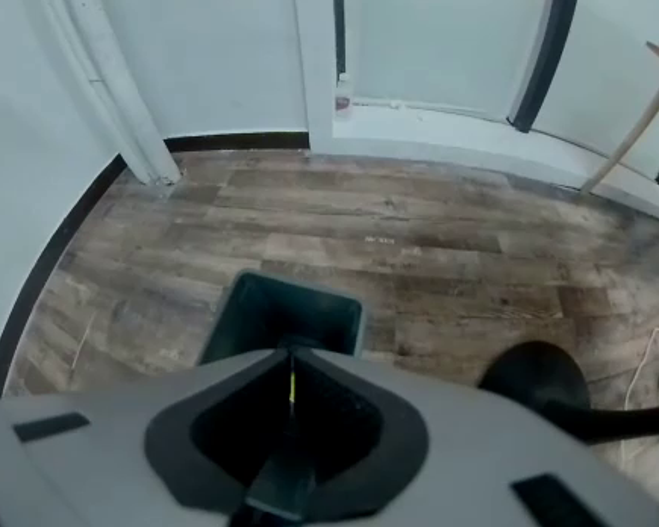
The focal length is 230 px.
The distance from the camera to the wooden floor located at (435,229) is 68 cm.
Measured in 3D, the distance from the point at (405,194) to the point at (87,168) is 140 cm.
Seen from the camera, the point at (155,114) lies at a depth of 72 cm.
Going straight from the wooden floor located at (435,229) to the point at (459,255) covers 11 cm.
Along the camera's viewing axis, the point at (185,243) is 65 cm out.
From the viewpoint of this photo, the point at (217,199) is 75 cm away.
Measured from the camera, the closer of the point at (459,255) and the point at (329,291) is the point at (329,291).
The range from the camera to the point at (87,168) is 67 cm.
